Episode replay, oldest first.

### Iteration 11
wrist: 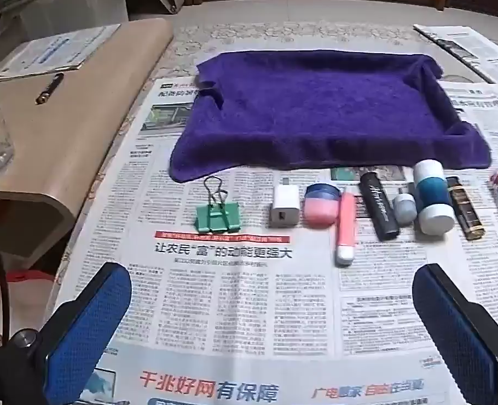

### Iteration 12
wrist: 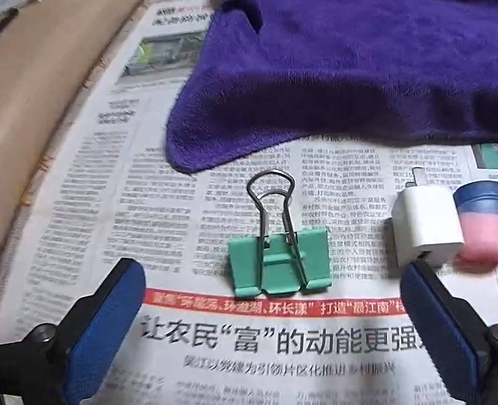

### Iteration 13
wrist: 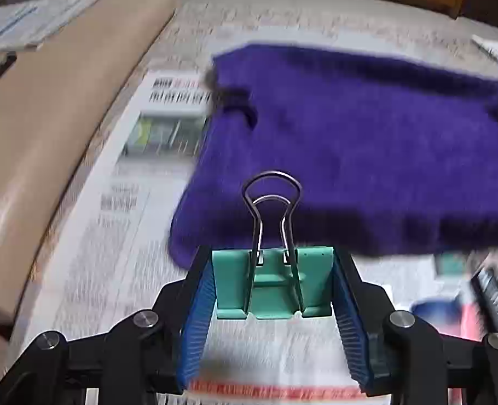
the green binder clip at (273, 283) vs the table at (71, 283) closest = The green binder clip
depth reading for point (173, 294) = 8.9 centimetres
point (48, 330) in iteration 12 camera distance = 7.2 centimetres
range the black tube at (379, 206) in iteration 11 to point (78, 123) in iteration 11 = 38.1 centimetres
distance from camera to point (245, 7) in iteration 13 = 49.3 centimetres
